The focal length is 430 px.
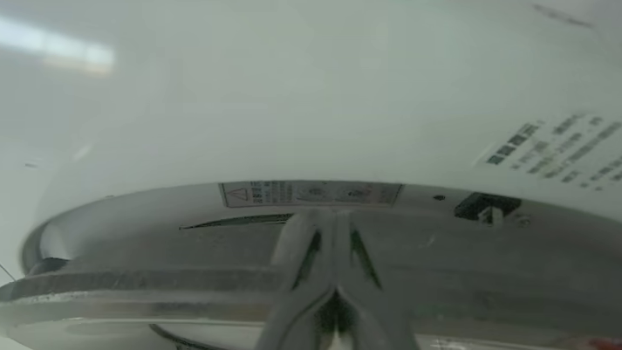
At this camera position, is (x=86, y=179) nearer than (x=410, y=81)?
No

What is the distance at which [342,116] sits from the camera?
13.1 centimetres

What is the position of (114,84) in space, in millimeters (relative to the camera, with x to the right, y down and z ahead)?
(-56, -26, 128)

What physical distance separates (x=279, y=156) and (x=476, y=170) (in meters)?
0.07

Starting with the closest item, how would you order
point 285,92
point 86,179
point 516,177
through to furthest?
point 285,92 → point 516,177 → point 86,179

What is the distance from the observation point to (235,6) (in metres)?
0.10

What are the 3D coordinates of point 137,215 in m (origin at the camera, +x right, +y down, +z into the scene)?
(-0.077, 0.018, 0.192)

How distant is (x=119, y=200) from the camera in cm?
18.9

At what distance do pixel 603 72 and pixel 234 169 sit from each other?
0.385 feet

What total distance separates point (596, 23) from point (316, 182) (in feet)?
0.32

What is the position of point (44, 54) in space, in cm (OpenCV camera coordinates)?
(-7.2, -3.3, 12.1)

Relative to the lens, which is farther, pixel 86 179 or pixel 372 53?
pixel 86 179

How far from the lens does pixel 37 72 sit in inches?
4.95

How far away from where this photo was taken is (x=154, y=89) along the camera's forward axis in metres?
0.13

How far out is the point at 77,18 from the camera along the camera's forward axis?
110mm

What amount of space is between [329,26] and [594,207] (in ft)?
0.42

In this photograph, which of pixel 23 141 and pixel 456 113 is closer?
pixel 456 113

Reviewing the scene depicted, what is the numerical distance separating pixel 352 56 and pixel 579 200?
0.358 ft

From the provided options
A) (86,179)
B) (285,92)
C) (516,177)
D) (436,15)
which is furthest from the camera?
(86,179)

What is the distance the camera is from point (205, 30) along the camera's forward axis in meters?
0.11

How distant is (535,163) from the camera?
14.3cm

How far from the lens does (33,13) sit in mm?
110

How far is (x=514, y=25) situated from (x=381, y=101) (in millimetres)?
39
